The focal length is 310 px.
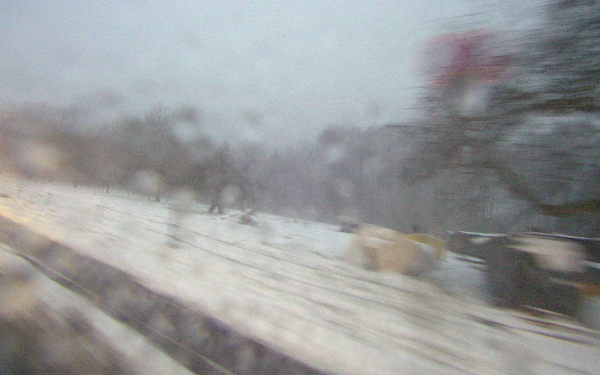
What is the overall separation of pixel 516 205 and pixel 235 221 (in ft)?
42.0

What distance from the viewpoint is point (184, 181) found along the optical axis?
902 inches

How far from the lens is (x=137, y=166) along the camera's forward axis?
25.6 meters

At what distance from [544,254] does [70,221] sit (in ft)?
31.5

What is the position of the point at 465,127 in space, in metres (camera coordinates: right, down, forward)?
(1.17, -0.47, 2.20)

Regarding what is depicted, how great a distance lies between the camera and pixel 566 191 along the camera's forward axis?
704cm

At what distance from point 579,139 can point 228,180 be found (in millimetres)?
20356

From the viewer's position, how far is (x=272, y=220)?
88.5 ft

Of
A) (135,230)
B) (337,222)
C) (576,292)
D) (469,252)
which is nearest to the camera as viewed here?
(576,292)

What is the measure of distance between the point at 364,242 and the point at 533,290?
396 centimetres

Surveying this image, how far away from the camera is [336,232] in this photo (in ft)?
81.5

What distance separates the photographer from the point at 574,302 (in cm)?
521

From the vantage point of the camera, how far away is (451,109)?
7.44 ft

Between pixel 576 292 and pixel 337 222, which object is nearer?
pixel 576 292

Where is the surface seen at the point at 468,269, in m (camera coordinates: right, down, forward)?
(6.60, 2.78, 12.13)

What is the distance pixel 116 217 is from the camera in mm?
9499

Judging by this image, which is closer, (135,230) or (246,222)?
(135,230)

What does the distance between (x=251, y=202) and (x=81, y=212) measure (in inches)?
601

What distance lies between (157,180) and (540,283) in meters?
30.0

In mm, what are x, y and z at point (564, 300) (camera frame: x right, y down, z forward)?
(4465, 1698, 5229)

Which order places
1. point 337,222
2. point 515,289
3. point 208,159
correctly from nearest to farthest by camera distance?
point 515,289, point 208,159, point 337,222

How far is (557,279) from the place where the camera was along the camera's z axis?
5.36 m

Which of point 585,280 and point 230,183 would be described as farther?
point 230,183
